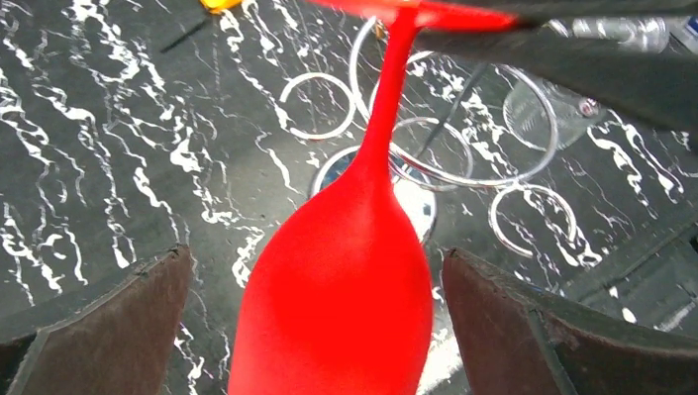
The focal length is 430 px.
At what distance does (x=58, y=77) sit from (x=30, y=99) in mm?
41

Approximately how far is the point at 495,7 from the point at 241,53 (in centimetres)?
49.4

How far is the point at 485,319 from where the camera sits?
11.3 centimetres

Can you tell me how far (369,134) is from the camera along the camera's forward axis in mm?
142

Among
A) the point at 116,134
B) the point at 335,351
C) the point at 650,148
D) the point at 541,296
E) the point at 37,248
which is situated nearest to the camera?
the point at 541,296

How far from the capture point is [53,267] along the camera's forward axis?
42.0 cm

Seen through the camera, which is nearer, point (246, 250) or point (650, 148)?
point (246, 250)

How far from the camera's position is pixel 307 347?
0.460ft

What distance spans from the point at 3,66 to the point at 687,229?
85.6 cm

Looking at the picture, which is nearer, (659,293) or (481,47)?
(481,47)

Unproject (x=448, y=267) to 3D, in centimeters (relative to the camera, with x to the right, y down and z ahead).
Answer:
(3.3, 2.3, 14.5)

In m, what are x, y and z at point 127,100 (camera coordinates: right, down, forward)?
(-0.266, -0.116, 0.496)

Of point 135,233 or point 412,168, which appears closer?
point 135,233

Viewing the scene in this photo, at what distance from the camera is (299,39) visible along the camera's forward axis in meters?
0.560

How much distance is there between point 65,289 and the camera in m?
0.414

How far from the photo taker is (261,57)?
1.779ft

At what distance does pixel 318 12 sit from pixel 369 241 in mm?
515

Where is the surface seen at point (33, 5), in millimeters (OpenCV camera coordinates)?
(-407, -248, 522)

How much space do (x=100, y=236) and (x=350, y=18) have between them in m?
0.417

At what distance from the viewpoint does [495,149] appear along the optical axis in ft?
1.783

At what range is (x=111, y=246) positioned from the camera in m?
0.436

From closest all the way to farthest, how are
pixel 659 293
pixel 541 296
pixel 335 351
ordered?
1. pixel 541 296
2. pixel 335 351
3. pixel 659 293

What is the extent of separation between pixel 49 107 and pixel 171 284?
477 mm
